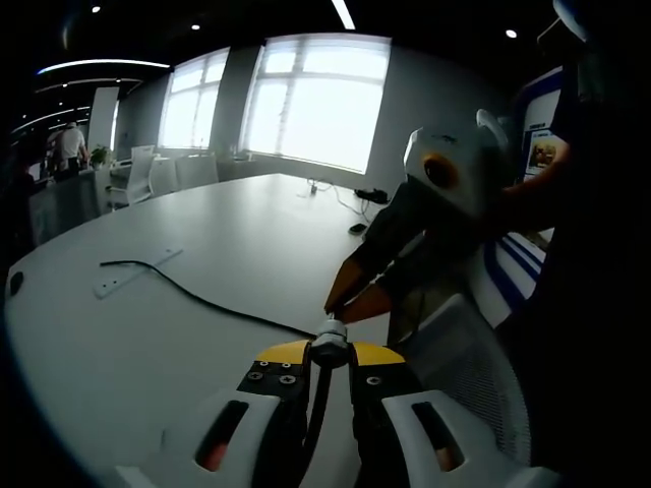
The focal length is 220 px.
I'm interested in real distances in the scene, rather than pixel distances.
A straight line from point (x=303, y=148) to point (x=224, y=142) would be one hundred thirty-six centimetres long.
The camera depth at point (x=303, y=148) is two hundred fifty-one centimetres.
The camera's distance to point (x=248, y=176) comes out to two hundred sixty-one centimetres.
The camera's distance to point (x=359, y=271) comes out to seventeen centimetres.
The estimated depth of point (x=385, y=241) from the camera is seventeen centimetres.
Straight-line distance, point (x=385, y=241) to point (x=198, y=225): seventy-three centimetres.
